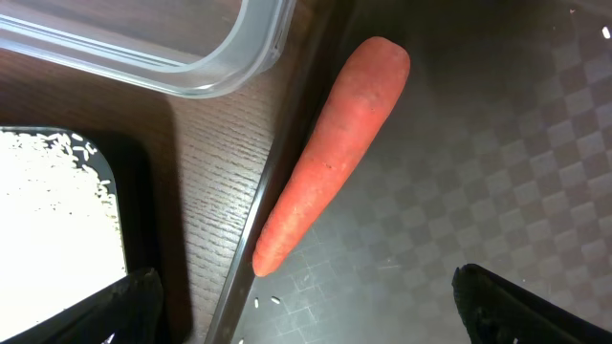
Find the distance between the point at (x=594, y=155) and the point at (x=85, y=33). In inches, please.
11.1
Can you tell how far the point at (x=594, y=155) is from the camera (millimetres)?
165
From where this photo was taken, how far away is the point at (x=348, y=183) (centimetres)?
17.8
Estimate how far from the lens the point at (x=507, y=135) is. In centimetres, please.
16.5
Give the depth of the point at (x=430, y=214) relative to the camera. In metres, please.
0.179
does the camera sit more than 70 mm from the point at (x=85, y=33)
yep
